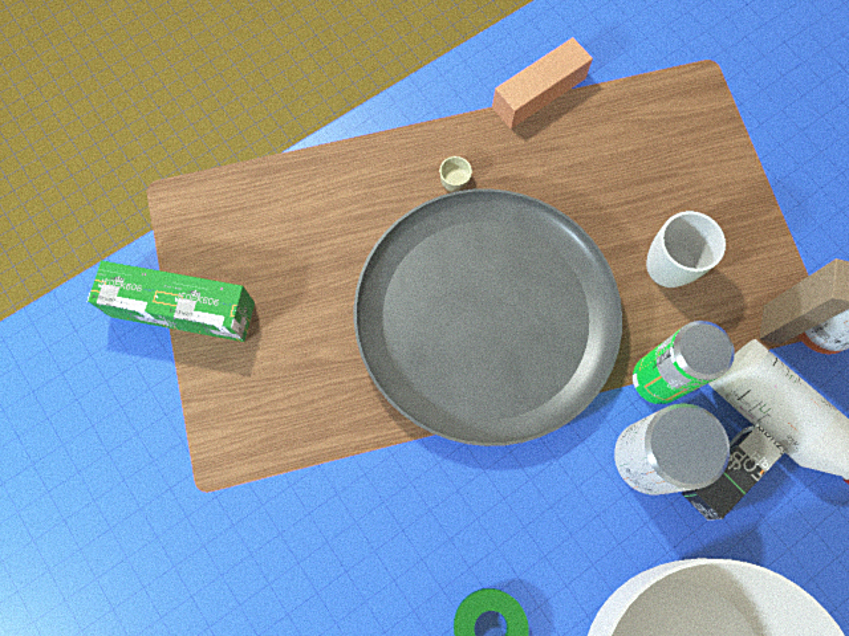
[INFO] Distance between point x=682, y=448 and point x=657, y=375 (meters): 0.080
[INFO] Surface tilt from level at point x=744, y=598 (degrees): 73
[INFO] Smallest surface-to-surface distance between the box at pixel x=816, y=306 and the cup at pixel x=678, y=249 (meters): 0.075
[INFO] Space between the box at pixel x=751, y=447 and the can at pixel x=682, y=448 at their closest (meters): 0.008
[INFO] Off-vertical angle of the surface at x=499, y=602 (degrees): 90
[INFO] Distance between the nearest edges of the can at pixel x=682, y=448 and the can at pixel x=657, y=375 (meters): 0.017
